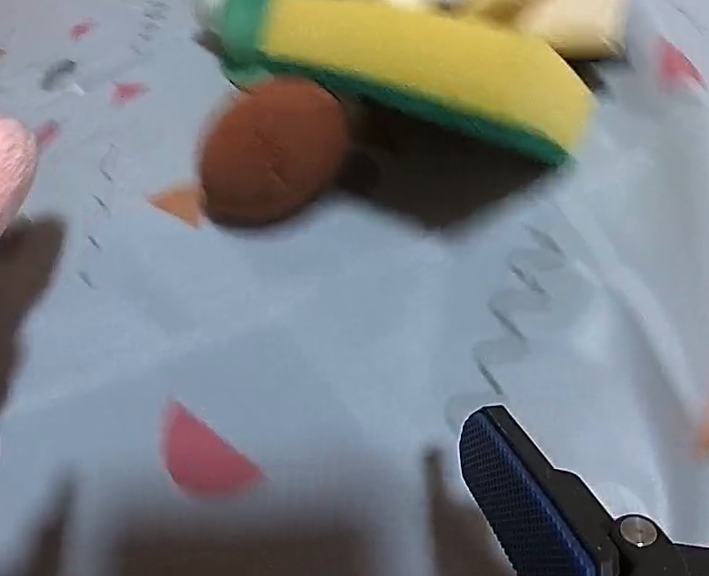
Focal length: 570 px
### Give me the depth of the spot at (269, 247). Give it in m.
0.204 m

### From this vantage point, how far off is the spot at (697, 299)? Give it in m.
0.151 m

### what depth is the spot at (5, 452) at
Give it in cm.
17.2 cm

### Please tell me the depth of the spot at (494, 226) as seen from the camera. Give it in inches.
7.3 in

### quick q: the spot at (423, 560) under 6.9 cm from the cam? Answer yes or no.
no

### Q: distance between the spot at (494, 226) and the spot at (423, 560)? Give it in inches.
4.2 in

